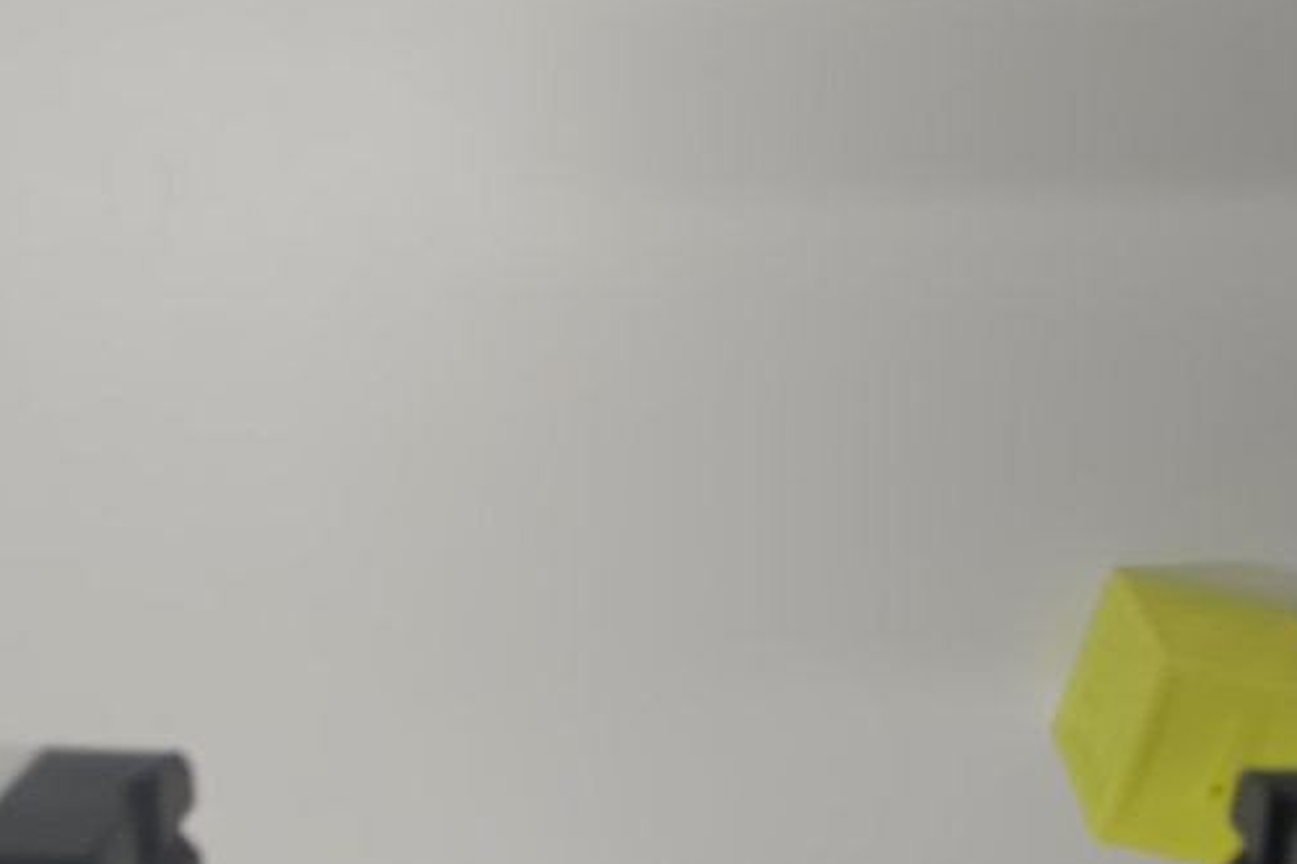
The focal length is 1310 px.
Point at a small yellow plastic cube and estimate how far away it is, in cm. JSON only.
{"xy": [1202, 683], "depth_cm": 31.7}
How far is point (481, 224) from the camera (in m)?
0.340
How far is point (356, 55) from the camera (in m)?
0.329
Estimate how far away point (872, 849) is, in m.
0.395
